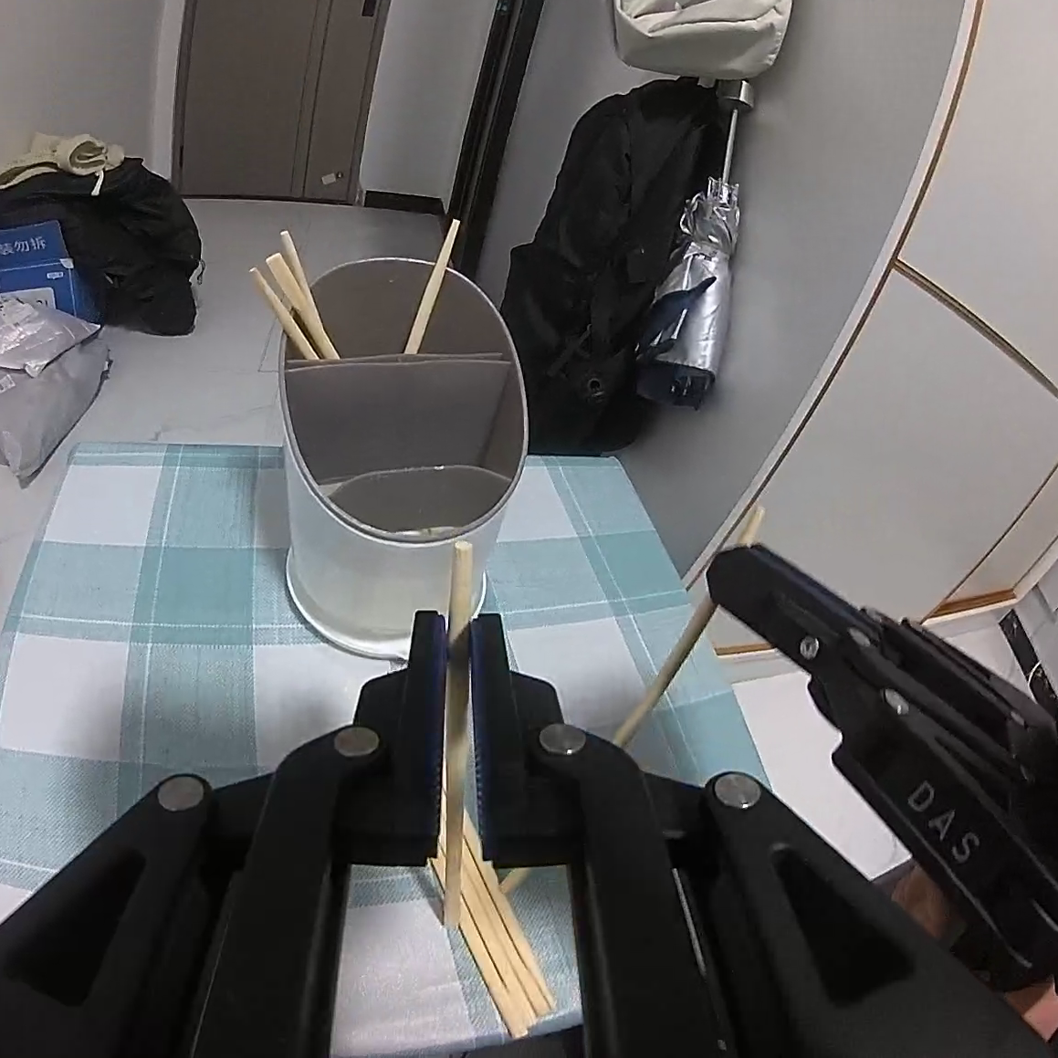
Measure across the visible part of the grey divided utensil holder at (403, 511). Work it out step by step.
Actual span ≈ 10.7 cm
Edges: (283, 463), (526, 454)
Apparent span = √((526 − 283)² + (463 − 454)²) = 243 px
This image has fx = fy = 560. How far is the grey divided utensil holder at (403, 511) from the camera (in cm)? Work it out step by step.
Distance from the camera = focal length × actual span / apparent span = 560 × 10.7 / 243 = 24.7 cm
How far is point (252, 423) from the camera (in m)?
1.06
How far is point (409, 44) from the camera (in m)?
1.74
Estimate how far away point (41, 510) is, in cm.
78.6
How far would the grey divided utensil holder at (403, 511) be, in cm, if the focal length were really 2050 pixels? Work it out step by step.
Distance from the camera = focal length × actual span / apparent span = 2050 × 10.7 / 243 = 90.3 cm
